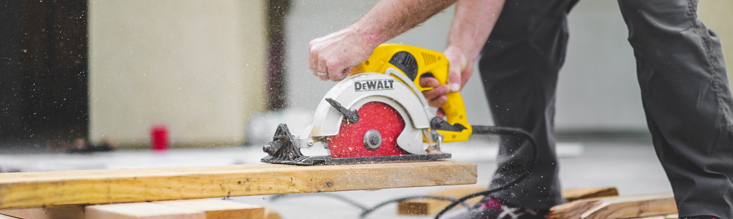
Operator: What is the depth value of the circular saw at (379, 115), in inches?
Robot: 56.0 inches or so.
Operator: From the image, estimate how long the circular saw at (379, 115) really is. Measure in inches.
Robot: Probably 13.5 inches.
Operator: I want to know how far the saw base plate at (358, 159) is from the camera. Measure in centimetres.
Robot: 137.8 centimetres from the camera.
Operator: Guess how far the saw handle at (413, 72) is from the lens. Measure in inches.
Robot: It's 58.4 inches away.
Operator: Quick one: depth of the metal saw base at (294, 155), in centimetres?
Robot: Approximately 135.8 centimetres.
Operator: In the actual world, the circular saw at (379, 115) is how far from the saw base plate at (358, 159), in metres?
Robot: Approximately 0.091 metres.
